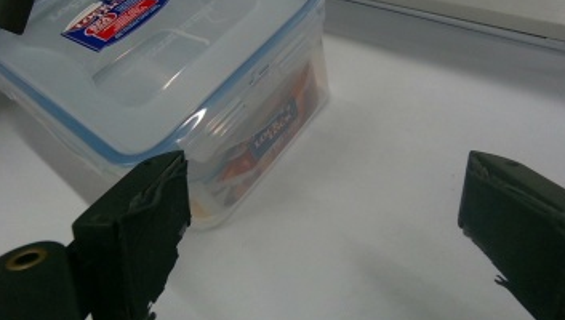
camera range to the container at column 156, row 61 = 150 mm.
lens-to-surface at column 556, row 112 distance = 164 mm.
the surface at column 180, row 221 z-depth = 86 mm.
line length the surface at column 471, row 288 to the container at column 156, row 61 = 158 mm.
